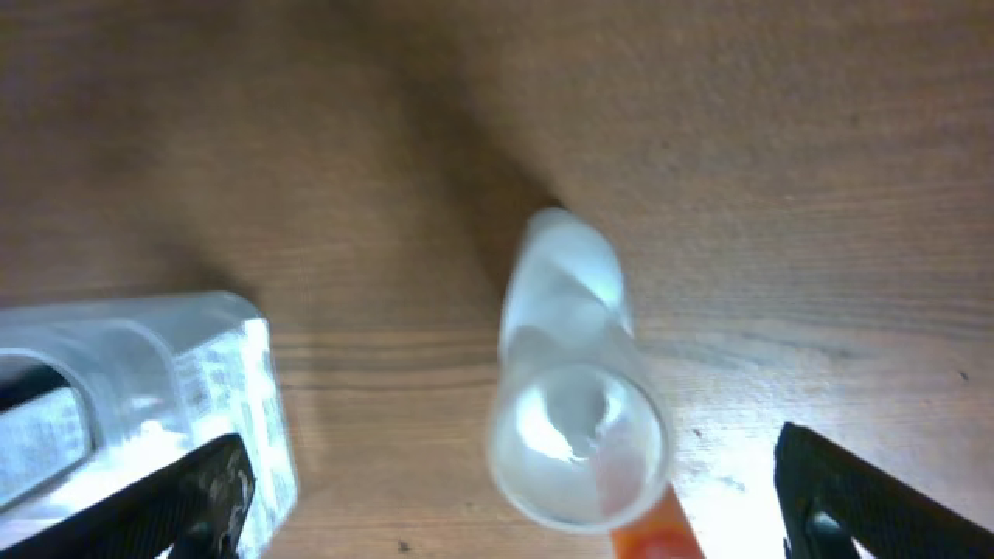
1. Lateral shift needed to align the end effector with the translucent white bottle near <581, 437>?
right 16 millimeters
